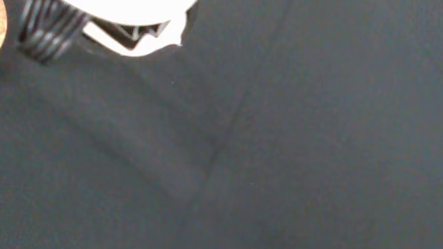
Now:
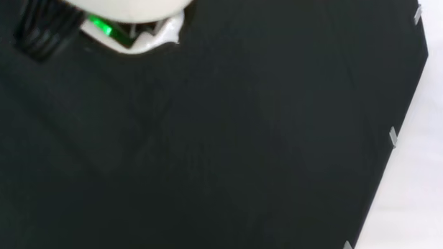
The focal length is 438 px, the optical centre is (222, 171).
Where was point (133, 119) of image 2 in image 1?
[200, 140]
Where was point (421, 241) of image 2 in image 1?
out of view
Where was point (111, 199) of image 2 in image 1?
[195, 225]
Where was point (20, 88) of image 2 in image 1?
[84, 128]
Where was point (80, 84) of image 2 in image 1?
[140, 114]
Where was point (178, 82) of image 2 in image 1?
[239, 95]
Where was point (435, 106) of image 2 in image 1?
out of view
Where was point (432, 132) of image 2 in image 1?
out of view
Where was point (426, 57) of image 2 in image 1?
out of view
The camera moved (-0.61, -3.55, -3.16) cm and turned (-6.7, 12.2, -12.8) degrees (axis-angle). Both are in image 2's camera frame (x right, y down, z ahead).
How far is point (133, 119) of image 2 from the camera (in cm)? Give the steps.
Same point in image 1: (200, 140)
Lens distortion: small
Without the rotation = (200, 140) rotated by (6.7, -12.2, 12.8) degrees = (117, 71)
Parallax in y = 71 − 119 = -48 px
Pixels from centre = 71 − 171 = -100 px
Depth = (focal length × move down − pixels from centre × move ahead) ÷ parallax = (438 × (-3.55) − (-100) × (-3.16)) ÷ (-48) = (-1554.9 − 316) ÷ (-48) = -1870.9 ÷ (-48) = 39.0 cm
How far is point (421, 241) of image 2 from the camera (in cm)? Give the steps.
Same point in image 1: out of view, so can't triangulate
Depth ≈ 77.7 cm
